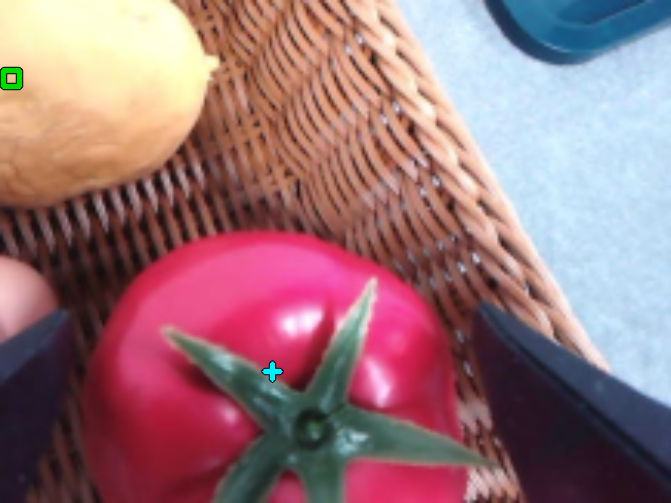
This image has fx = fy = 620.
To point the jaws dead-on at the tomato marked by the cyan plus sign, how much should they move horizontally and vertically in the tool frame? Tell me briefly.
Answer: Move 0.1 cm left and 0.3 cm down.
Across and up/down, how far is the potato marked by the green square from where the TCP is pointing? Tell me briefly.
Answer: Roughly 6.1 cm left and 4.2 cm up.
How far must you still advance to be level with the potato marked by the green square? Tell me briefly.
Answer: It's 3.5 cm.
